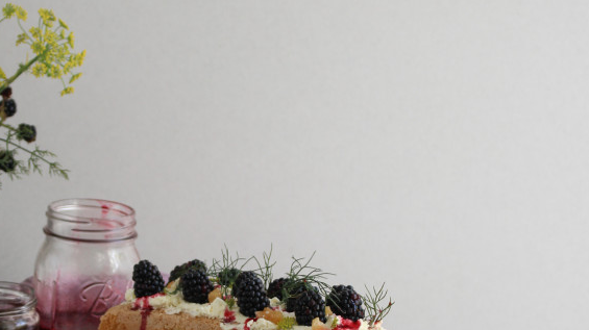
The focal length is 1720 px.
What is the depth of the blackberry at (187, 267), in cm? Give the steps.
Endpoints: (168, 278), (206, 267)
Physical span: about 2.8 cm
Apparent span = sqrt((206 - 168)^2 + (278 - 267)^2) = 40 px
Depth = focal length * physical span / apparent span = 1720 * 2.8 / 40 = 120.4 cm
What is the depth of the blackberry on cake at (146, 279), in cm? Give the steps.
Endpoints: (146, 259), (146, 297)
Physical span: about 2.6 cm
Apparent span = 297 - 259 = 38 px
Depth = focal length * physical span / apparent span = 1720 * 2.6 / 38 = 117.7 cm
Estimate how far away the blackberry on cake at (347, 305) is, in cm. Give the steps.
Endpoints: (325, 303), (362, 303)
Physical span: about 2.5 cm
Apparent span = 362 - 325 = 37 px
Depth = focal length * physical span / apparent span = 1720 * 2.5 / 37 = 116.2 cm
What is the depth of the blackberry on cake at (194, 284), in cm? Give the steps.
Endpoints: (195, 268), (195, 303)
Physical span: about 2.4 cm
Apparent span = 303 - 268 = 35 px
Depth = focal length * physical span / apparent span = 1720 * 2.4 / 35 = 117.9 cm
